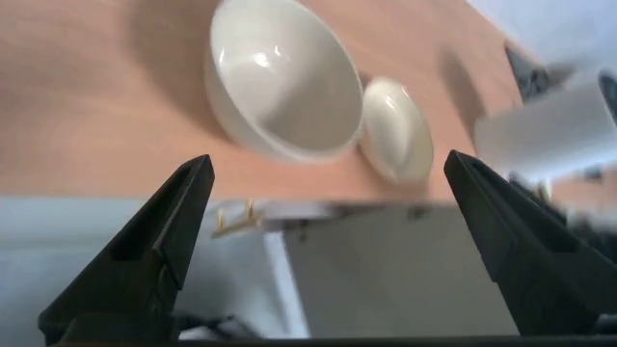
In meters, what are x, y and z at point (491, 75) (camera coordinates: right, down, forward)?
(0.466, -0.253, 0.780)

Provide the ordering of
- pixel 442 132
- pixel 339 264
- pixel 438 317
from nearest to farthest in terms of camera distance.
pixel 442 132 → pixel 438 317 → pixel 339 264

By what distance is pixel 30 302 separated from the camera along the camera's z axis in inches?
28.22

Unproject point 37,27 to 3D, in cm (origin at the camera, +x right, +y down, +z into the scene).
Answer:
(-15.9, -8.8, 18.4)

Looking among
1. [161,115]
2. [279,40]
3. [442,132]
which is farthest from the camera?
[442,132]

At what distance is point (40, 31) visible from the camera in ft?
0.605

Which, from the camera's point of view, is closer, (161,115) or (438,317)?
(161,115)

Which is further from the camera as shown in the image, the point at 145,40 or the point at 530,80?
the point at 530,80

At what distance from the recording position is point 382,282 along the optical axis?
744 millimetres

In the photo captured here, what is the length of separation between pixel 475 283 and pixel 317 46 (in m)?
0.531

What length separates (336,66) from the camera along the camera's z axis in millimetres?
281

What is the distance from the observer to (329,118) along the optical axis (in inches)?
10.89

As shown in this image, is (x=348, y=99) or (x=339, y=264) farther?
(x=339, y=264)

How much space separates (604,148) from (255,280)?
37.36 inches

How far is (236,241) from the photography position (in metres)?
1.056

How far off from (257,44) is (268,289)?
96.2 centimetres

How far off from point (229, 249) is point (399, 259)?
57.6cm

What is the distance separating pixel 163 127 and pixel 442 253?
1.895 feet

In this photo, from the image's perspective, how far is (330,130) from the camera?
0.268 metres

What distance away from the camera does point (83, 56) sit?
0.196 m

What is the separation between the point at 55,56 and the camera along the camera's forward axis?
0.609 ft

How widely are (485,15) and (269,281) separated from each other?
3.643 ft

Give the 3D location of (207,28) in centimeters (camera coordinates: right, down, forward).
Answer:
(-8.3, -12.5, 26.3)
